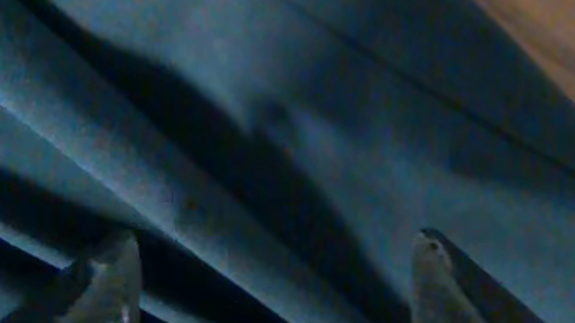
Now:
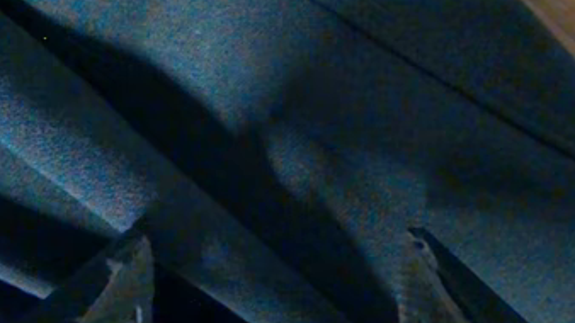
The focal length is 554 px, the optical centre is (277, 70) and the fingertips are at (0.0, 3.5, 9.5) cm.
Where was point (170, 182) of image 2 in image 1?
[188, 174]
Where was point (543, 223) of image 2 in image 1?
[517, 212]
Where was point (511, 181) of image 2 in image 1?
[488, 174]
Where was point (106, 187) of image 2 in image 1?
[138, 179]
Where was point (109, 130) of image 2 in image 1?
[141, 131]
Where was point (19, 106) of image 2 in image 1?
[66, 110]
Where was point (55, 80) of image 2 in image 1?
[95, 87]
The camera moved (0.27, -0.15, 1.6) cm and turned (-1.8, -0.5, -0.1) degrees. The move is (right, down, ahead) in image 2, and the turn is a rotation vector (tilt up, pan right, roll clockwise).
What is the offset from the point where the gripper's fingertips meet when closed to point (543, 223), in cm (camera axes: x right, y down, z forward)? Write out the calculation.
Same point in image 1: (517, 212)
Lens distortion: small
Without the rotation = (517, 212) rotated by (1.8, 0.5, 0.1) degrees = (521, 195)
Disparity in y = 195 − 223 = -28 px
Pixels from centre = 195 − 70 = 125 px
Depth = (focal length × move down − pixels from centre × move ahead) ÷ disparity = (554 × (-0.15) − 125 × 1.6) ÷ (-28) = (-83.1 − 200) ÷ (-28) = -283.1 ÷ (-28) = 10.1 cm
Right of the camera = (x − centre x) × depth ÷ focal length = (543 − 277) × 10.1 ÷ 554 = 4.8 cm
Down from the camera = (y − centre y) × depth ÷ focal length = (223 − 70) × 10.1 ÷ 554 = 2.8 cm
From the fingertips = (right, down, depth) − fingertips = (4.8, 2.8, 10.1) − (0.0, 3.5, 9.5) = (4.8, -0.7, 0.6) cm
Is that point where the fingertips would close? maybe
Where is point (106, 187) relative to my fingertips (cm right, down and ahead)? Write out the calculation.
Same point in image 1: (138, 179)
Lens distortion: small
Without the rotation = (138, 179) rotated by (1.8, 0.5, 0.1) degrees = (144, 161)
Disparity in x = 144 − 106 = 38 px
Pixels from centre = 144 − 277 = -133 px
Depth = (focal length × move right − pixels from centre × move ahead) ÷ disparity = (554 × 0.27 − (-133) × 1.6) ÷ 38 = (149.58 − (-212.8)) ÷ 38 = 362.38 ÷ 38 = 9.5 cm
Right of the camera = (x − centre x) × depth ÷ focal length = (106 − 277) × 9.5 ÷ 554 = -2.9 cm
Down from the camera = (y − centre y) × depth ÷ focal length = (187 − 70) × 9.5 ÷ 554 = 2.0 cm
From the fingertips = (right, down, depth) − fingertips = (-2.9, 2.0, 9.5) − (0.0, 3.5, 9.5) = (-2.9, -1.5, 0.0) cm
Is that point where the fingertips would close? maybe
